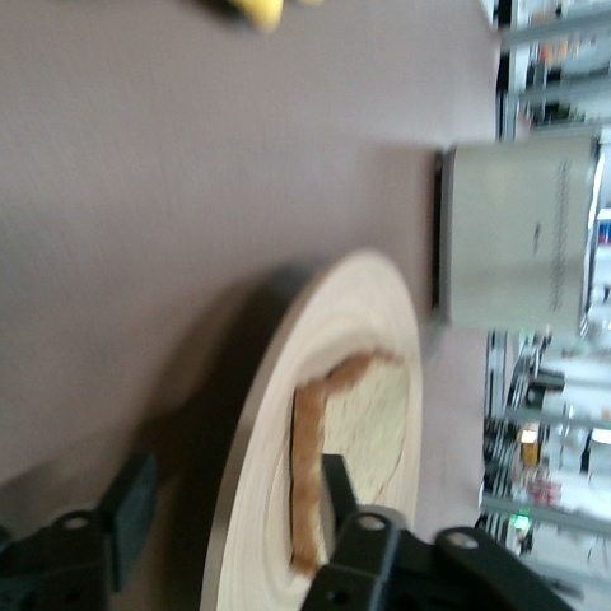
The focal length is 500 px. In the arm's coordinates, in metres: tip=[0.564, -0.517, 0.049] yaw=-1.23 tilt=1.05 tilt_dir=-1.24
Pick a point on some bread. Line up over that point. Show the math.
Bread: pixel (349, 413)
Going straight down, the gripper lands at: (134, 470)
Error right in the picture ≈ 0.129 m
Error up in the picture ≈ -0.008 m (measured parallel to the ground, though from here the point appears above the landing spot)
Picture right, in the arm's axes = (cos(yaw), sin(yaw)) = (cos(-1.23), sin(-1.23)) = (0.334, -0.942)
Picture up, in the arm's axes = (-sin(yaw), cos(yaw)) = (0.942, 0.334)
Move = error right × picture right + error up × picture up = 0.129 × (0.334, -0.942) + (-0.008) × (0.942, 0.334) = (0.036, -0.124) m
Goal = tip + move = (0.564, -0.517) + (0.036, -0.124) = (0.600, -0.641) m
Length of the move = √(0.036² + (-0.124)²) = 0.129 m
Lined up already (within 0.02 m)? 0.129 ≥ 0.02, so no
